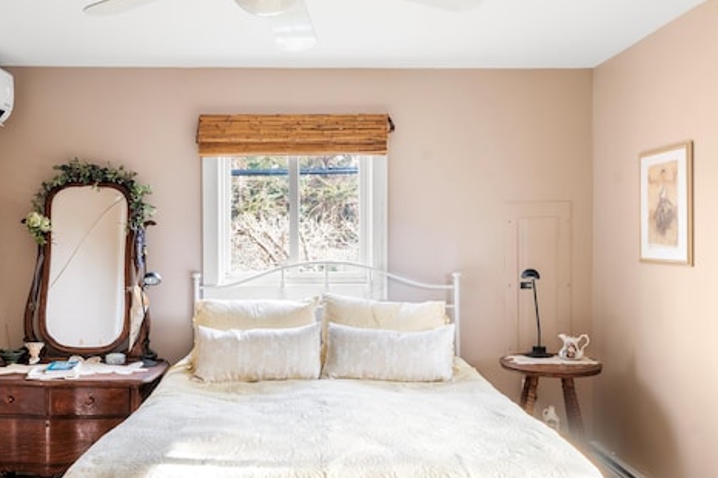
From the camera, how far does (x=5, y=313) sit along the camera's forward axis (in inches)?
144

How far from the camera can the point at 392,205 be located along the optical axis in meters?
3.90

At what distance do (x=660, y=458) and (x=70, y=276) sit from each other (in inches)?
132

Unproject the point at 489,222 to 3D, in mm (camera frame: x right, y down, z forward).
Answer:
(793, -96, 3956)

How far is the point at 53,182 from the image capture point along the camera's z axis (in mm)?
3574

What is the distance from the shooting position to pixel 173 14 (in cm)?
293

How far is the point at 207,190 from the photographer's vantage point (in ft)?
12.4

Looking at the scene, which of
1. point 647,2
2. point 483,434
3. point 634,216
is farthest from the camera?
point 634,216

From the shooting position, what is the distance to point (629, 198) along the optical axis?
362cm

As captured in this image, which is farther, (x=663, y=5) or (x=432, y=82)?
(x=432, y=82)

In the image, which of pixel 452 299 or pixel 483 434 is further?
pixel 452 299

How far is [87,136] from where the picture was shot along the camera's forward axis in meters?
3.74

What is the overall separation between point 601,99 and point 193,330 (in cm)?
283

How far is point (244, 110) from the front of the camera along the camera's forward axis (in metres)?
3.83

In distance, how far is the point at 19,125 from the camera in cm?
369

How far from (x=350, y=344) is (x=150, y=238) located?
4.73 feet

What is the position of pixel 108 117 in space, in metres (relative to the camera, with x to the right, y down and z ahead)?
(-1.52, -0.73, 3.75)

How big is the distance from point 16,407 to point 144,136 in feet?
5.57

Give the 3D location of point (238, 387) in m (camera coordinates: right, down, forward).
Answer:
(-0.58, 0.72, 2.99)

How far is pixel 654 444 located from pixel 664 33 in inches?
81.8

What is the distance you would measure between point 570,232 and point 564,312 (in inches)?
19.6

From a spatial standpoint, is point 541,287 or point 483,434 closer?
point 483,434

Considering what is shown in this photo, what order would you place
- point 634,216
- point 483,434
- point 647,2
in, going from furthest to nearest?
point 634,216 > point 647,2 > point 483,434
